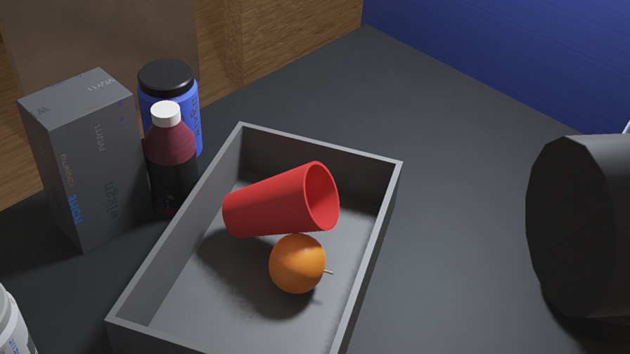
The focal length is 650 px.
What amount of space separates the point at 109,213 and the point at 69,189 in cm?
6.7

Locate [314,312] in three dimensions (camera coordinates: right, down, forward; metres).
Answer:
(0.000, 0.139, 0.664)

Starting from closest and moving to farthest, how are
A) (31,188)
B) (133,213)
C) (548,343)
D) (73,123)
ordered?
(73,123), (548,343), (133,213), (31,188)

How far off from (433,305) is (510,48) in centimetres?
43.4

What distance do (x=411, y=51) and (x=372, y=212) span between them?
379mm

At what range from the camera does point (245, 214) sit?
0.67m

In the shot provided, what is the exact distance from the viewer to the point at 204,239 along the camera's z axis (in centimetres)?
72.9

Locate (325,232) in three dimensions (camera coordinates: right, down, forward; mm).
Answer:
(13, 64, 747)

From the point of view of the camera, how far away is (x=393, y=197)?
2.378ft

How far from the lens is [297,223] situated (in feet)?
2.12

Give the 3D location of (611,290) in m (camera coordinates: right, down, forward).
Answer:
(0.132, 0.050, 0.289)

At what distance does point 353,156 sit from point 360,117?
18.0 cm

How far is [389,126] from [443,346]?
0.35 meters

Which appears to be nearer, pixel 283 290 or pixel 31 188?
pixel 283 290

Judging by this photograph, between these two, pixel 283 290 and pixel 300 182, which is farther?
pixel 283 290

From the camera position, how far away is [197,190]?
0.68 meters

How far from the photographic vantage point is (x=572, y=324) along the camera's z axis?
2.182ft

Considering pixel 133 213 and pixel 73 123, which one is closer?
pixel 73 123

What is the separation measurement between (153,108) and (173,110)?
21 millimetres

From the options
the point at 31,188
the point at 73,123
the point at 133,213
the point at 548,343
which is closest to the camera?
the point at 73,123

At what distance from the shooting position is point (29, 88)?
1951 millimetres

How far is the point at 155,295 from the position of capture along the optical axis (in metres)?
0.64

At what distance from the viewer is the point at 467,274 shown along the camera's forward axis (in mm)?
716
